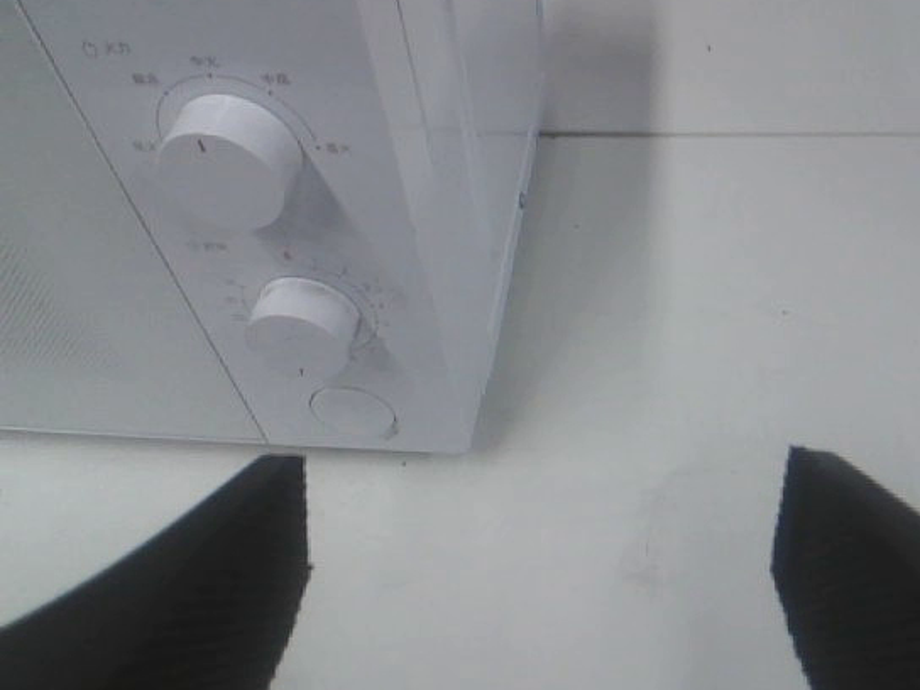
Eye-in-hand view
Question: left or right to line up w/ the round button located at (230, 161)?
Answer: left

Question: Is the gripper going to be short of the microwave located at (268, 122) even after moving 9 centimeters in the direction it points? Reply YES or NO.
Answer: YES

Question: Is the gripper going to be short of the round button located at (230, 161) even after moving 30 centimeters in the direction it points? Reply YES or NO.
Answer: NO

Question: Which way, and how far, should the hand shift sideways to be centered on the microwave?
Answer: 7.6 centimeters to the left

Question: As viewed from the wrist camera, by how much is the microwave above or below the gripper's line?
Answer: 3.1 centimeters up

